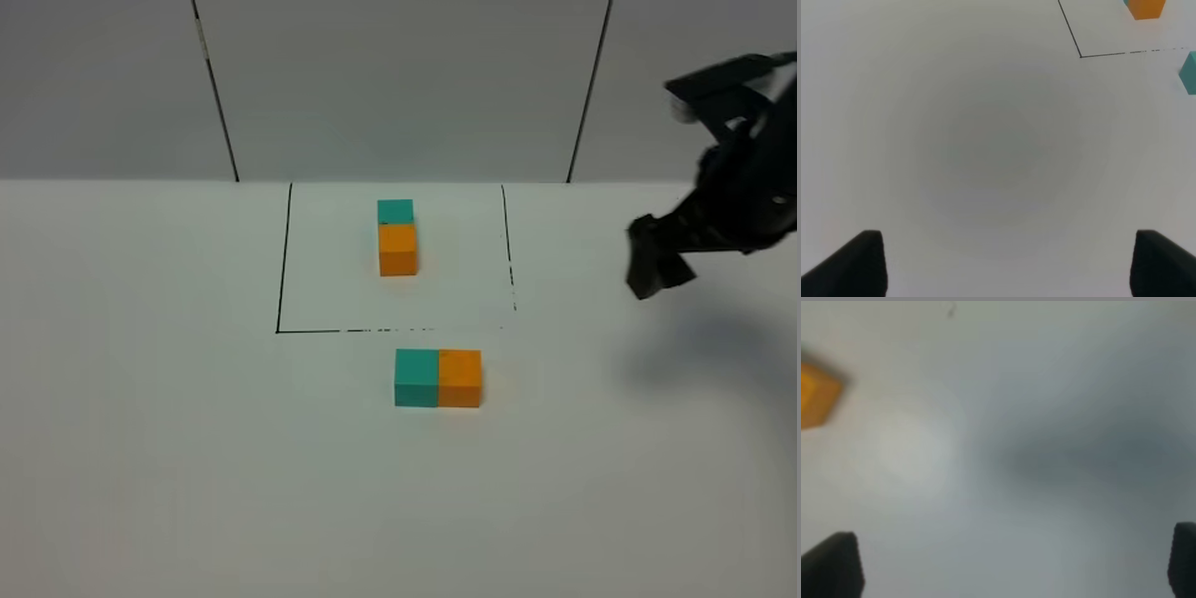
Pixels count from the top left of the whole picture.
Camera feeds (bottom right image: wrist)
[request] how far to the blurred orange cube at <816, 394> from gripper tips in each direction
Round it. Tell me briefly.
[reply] The move is 13 cm to the left, 1 cm up and 15 cm forward.
